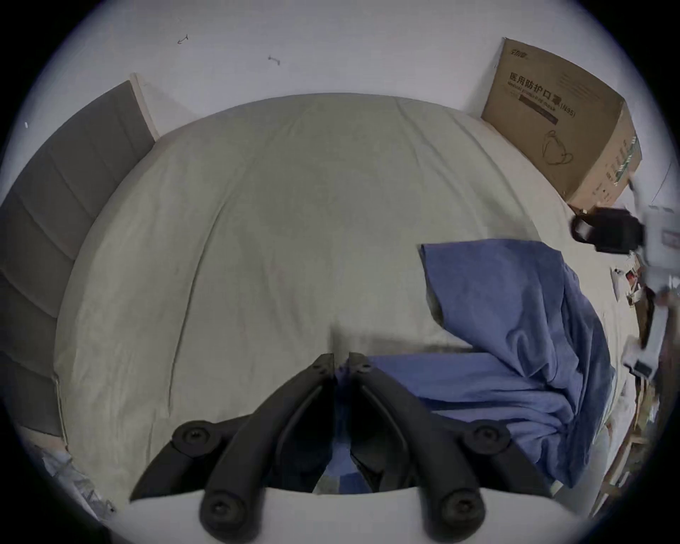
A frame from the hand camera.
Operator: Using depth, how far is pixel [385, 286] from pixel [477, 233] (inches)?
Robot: 6.2 in.
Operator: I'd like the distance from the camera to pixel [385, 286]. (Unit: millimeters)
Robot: 185 mm.
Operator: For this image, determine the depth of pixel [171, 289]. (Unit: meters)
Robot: 0.177 m.
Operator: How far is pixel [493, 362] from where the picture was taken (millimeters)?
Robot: 143 mm.
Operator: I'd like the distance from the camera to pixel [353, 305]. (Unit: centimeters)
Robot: 17.6 cm.
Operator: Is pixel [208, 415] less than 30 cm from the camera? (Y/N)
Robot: Y.
